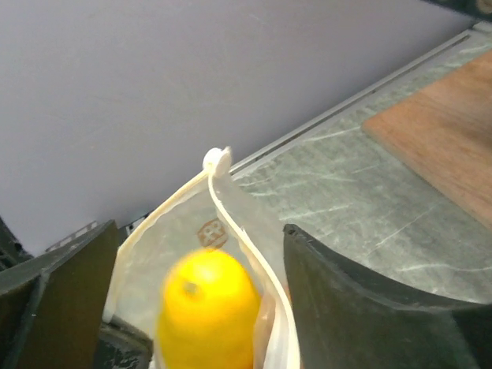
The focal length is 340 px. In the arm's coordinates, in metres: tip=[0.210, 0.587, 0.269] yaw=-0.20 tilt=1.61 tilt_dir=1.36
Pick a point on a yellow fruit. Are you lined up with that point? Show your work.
Yellow fruit: pixel (211, 300)
Spot straight below the gripper: (222, 263)
Error right in the image ≈ -0.006 m
Error up in the image ≈ -0.017 m
Image right, in the arm's axes = (cos(yaw), sin(yaw)) = (cos(-0.20), sin(-0.20)) = (0.980, -0.199)
Image up, in the arm's axes = (-sin(yaw), cos(yaw)) = (0.199, 0.980)
Move = error right × image right + error up × image up = -0.006 × (0.980, -0.199) + (-0.017) × (0.199, 0.980) = (-0.009, -0.015) m
Goal = tip + move = (0.210, 0.587) + (-0.009, -0.015) = (0.201, 0.572) m
Distance to move = √((-0.009)² + (-0.015)²) = 0.017 m
Lined up (within 0.02 m)? 0.017 < 0.02, so yes
